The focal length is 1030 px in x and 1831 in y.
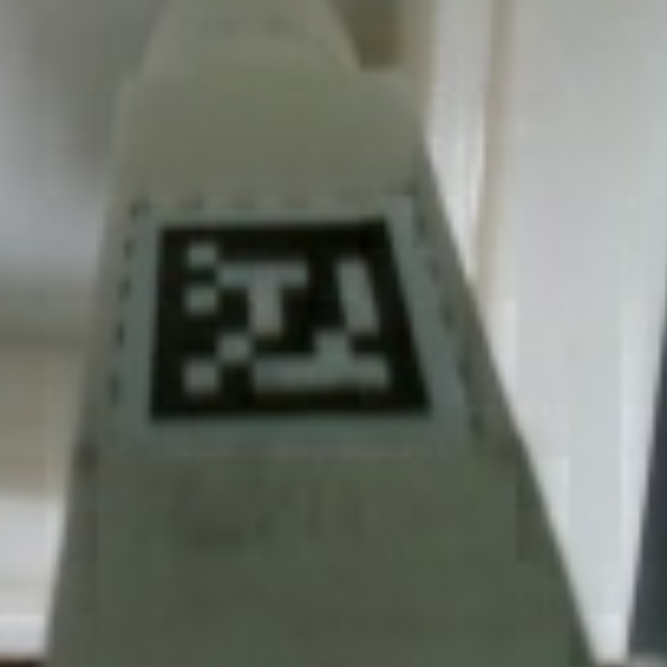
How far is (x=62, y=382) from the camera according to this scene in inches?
5.61

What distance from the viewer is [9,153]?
0.466 feet

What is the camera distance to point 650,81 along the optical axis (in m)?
0.120

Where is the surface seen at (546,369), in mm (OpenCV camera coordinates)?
(25, 2, 127)

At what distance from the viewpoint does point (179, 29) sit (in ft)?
0.426

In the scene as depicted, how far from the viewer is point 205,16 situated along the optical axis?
0.420 feet

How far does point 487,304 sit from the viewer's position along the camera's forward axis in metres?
0.125

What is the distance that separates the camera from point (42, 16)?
5.44 inches

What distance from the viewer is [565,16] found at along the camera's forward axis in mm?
117

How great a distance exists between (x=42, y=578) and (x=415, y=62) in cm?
5.9

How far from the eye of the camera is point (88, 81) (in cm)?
14.1

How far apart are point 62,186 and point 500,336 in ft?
0.204

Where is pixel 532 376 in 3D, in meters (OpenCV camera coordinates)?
(0.024, 0.003, 0.127)

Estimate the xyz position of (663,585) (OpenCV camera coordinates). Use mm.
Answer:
(51, 22, 171)

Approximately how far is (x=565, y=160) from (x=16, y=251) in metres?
0.076
